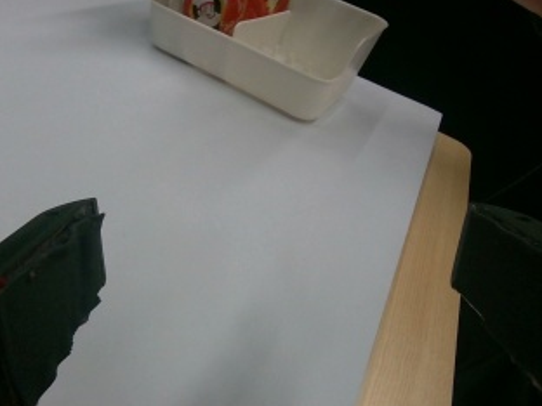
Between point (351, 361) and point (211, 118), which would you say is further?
point (211, 118)

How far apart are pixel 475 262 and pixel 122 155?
0.248 m

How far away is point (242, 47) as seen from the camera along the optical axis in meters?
0.360

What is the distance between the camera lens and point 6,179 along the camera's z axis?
0.224m

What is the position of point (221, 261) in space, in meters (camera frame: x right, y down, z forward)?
(-0.031, 0.036, 0.231)

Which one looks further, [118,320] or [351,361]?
[351,361]

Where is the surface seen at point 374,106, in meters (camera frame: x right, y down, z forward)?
(0.127, -0.120, 0.479)

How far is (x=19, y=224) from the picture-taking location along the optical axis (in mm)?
204

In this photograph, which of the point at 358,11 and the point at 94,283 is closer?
the point at 94,283

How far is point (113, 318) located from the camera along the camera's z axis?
18.3cm

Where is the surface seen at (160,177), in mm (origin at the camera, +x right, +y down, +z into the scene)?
(-80, -18, 269)

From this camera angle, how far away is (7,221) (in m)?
0.203

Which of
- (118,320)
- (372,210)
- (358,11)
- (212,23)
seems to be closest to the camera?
(118,320)

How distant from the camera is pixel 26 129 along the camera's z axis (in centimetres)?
26.2

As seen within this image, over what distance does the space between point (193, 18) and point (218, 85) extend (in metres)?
0.071

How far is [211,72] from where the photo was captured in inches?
15.69

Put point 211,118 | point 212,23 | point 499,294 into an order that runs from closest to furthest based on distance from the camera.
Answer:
point 499,294
point 211,118
point 212,23

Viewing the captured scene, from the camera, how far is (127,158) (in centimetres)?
27.3

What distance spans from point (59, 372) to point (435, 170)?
411 mm

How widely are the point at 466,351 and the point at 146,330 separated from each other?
0.220 m

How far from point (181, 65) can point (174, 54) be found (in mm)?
14

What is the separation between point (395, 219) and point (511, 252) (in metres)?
0.248

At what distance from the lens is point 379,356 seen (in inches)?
9.42
